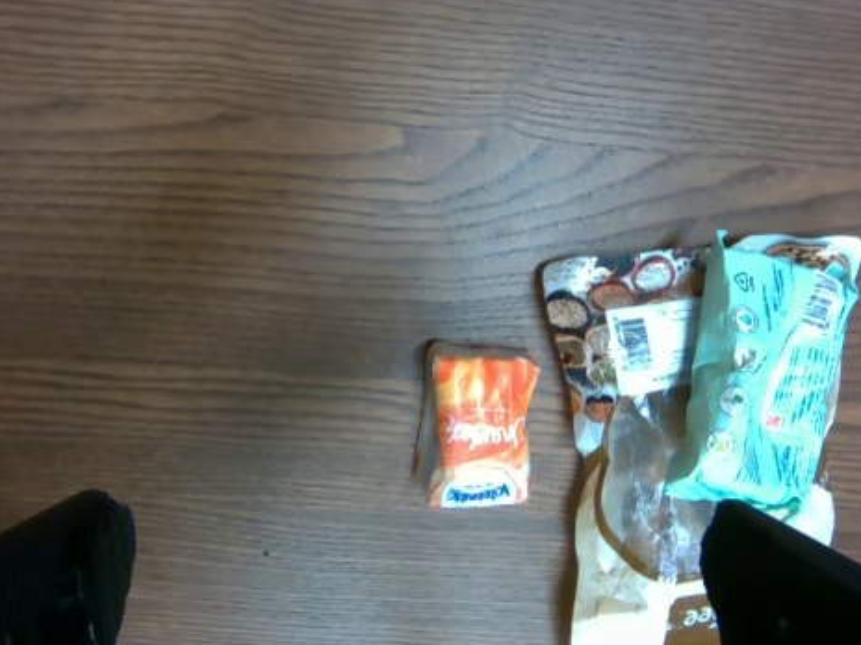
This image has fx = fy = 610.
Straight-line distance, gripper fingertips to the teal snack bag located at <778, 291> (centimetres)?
23.6 cm from the fingertips.
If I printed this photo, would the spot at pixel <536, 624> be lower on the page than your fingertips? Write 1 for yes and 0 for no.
1.
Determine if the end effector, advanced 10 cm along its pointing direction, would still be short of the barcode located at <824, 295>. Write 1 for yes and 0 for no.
1
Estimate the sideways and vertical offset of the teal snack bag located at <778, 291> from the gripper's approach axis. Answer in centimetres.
You'd move 16.1 cm to the right and 3.5 cm down.
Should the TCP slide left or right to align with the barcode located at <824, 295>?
Should be right.
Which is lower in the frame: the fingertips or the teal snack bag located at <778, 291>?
In the frame, the fingertips appear lower than the teal snack bag located at <778, 291>.
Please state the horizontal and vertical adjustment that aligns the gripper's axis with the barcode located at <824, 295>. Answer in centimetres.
To center the barcode located at <824, 295> on the tool axis, the gripper moves 18.7 cm to the right and 3.9 cm down.
